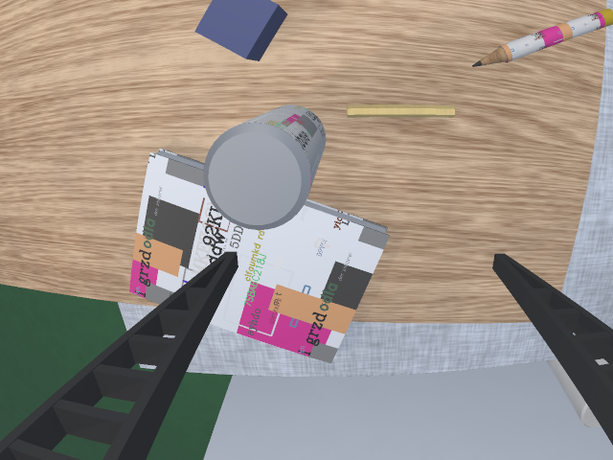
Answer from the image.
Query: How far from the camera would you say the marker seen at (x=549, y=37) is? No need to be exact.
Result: 24 cm
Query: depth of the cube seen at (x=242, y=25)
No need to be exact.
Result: 24 cm
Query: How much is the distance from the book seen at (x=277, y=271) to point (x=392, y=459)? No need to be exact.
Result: 43 cm
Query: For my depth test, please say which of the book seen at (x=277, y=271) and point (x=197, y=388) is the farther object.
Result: Point (x=197, y=388)
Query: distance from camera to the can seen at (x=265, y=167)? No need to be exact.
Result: 18 cm
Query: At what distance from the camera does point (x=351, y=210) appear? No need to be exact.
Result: 33 cm
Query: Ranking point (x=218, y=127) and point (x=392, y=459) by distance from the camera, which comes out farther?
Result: Point (x=392, y=459)
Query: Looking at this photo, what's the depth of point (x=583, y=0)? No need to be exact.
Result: 24 cm
